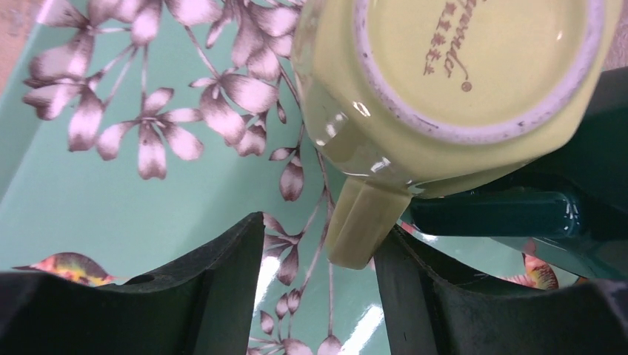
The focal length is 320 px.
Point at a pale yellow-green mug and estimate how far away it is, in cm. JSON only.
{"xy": [446, 84], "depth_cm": 6.8}
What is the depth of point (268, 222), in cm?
18.1
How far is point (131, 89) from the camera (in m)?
0.174
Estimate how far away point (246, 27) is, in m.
0.169
